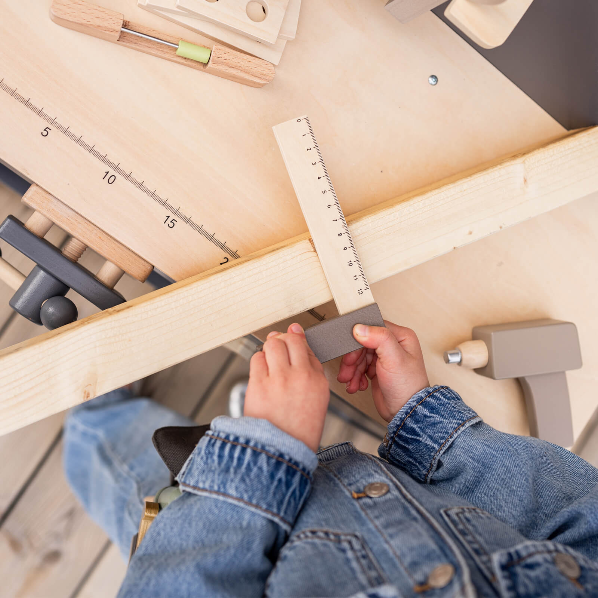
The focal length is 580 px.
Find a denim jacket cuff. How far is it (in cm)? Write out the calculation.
Pixel: (252, 468)
Endpoints: (193, 452), (310, 484)
Size in pixels = sqrt((310 - 193)^2 + (484 - 452)^2) = 121 px
Actual size: about 7.2 cm
Distance = focal length * actual size / size in pixels = 580 * 7.2 / 121 = 34.5 cm
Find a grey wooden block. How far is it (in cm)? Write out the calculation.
Pixel: (341, 332)
Endpoints: (311, 349), (379, 310)
Size in pixels = sqrt((379 - 311)^2 + (349 - 310)^2) = 78 px
Actual size: about 5.1 cm
Distance = focal length * actual size / size in pixels = 580 * 5.1 / 78 = 37.9 cm
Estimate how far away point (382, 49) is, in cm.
43.2
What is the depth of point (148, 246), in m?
0.401
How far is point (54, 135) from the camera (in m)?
0.386
